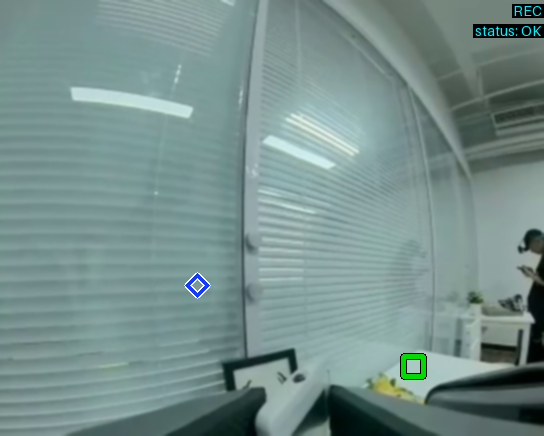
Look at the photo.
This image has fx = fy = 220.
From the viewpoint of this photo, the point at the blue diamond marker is 14.5 in away.
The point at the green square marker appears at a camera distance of 23.4 in.
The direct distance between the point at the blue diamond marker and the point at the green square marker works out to 32.1 in.
